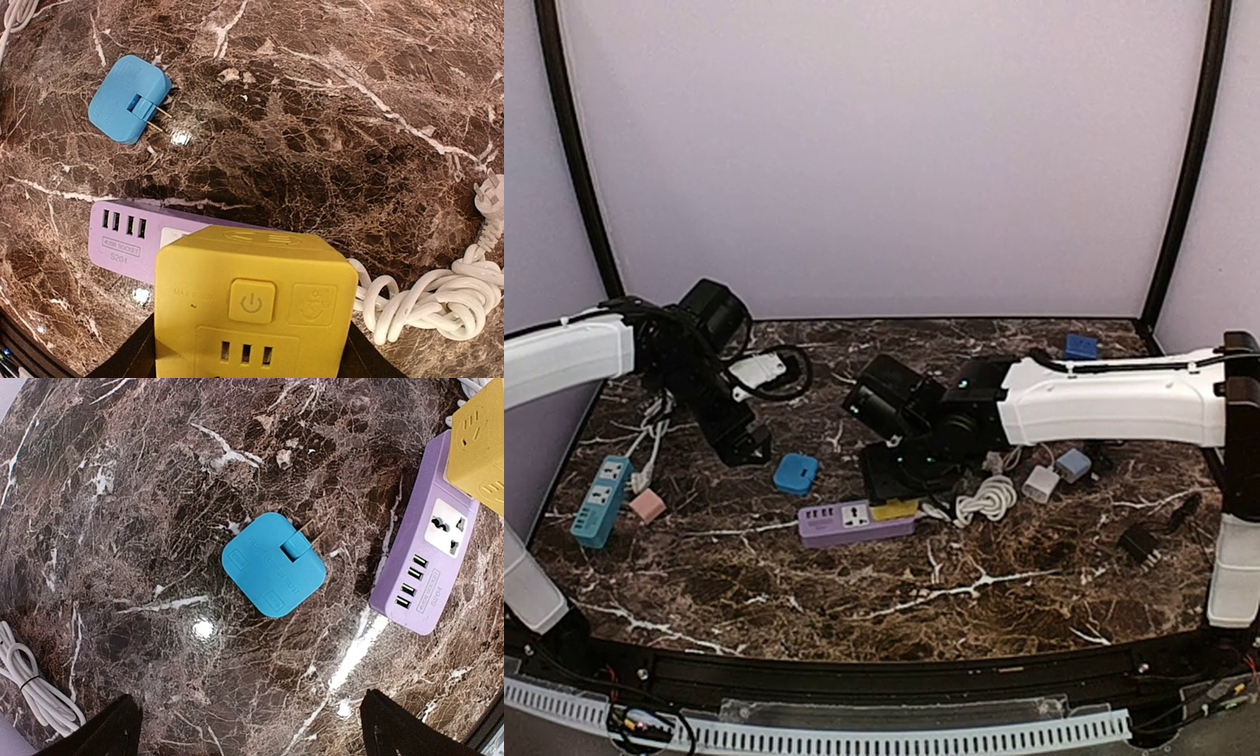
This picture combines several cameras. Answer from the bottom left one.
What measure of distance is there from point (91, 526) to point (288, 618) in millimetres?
189

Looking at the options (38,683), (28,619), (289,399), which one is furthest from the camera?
(28,619)

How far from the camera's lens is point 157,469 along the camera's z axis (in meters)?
0.21

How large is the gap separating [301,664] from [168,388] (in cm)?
26.7

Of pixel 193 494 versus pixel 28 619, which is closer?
pixel 193 494

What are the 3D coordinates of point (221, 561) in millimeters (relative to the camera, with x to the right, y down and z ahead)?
(-18, -5, 206)

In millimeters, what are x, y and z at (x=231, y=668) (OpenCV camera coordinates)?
(-11, 82, 210)

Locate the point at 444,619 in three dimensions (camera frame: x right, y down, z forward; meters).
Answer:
(0.174, 0.045, 0.189)

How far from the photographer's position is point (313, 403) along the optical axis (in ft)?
0.62

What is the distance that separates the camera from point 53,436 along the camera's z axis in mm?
217

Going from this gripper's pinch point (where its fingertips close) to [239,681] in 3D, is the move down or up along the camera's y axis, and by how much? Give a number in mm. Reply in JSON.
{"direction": "down", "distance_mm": 40}

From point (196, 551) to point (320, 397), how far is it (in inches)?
6.50

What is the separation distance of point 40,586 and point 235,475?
0.23 meters

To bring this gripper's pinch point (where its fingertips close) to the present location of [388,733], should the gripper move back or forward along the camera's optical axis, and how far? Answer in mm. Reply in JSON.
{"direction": "back", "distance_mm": 23}

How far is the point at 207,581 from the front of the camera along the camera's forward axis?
0.21 m

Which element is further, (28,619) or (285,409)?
(28,619)

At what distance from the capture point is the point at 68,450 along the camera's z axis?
8.50 inches

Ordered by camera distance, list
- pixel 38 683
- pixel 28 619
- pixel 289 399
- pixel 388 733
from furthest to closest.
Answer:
pixel 28 619, pixel 38 683, pixel 289 399, pixel 388 733

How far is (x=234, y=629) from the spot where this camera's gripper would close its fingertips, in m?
0.12

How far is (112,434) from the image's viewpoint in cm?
21.0

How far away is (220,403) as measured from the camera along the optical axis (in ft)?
0.65

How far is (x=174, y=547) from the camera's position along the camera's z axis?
0.21 m

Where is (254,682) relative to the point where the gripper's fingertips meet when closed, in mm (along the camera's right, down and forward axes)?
(5, 40, 117)

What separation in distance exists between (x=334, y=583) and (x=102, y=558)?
0.20 m

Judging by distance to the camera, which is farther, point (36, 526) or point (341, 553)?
point (36, 526)

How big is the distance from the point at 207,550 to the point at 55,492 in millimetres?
175

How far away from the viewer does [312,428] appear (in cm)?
19.2
